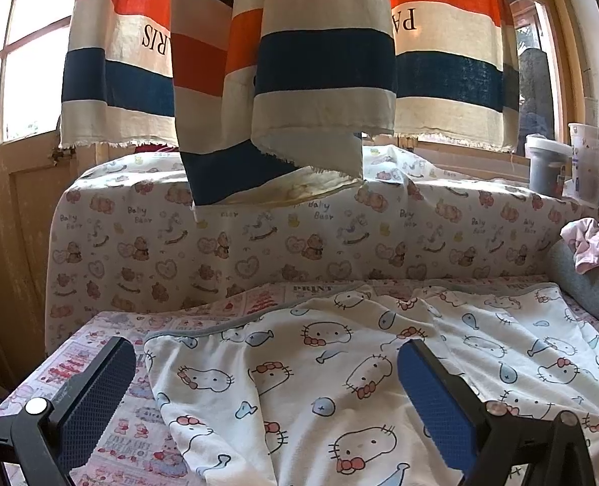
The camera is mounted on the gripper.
The range offset of pixel (223, 372) beyond pixel (106, 464) is 107 millimeters.
Relative to the camera, pixel (327, 321) sits at a depth of 318 millimeters.
In camera coordinates, pixel (27, 235) has a depth of 580 millimeters.
From the lens, pixel (311, 418) is about 194 millimeters away.
The distance from the camera to pixel (92, 374) is 73 millimeters.
In this image, the depth of pixel (321, 357) is roughly 269 millimeters.
